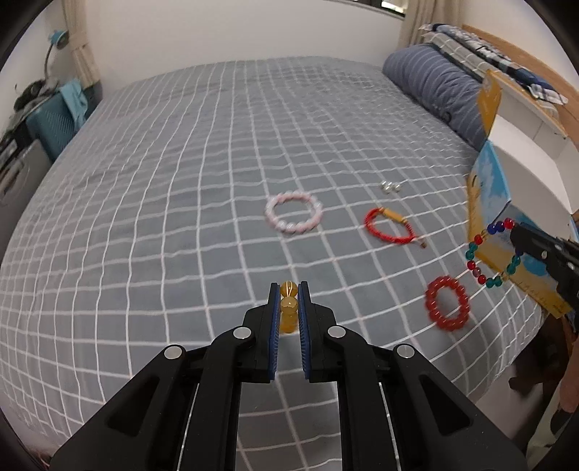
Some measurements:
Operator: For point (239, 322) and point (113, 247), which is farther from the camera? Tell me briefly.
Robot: Comparing point (113, 247) and point (239, 322), the more distant object is point (113, 247).
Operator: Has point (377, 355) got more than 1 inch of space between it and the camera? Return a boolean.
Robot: True
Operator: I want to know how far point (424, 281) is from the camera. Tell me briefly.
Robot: Point (424, 281) has a depth from the camera of 9 inches.
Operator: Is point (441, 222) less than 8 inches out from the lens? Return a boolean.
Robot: False
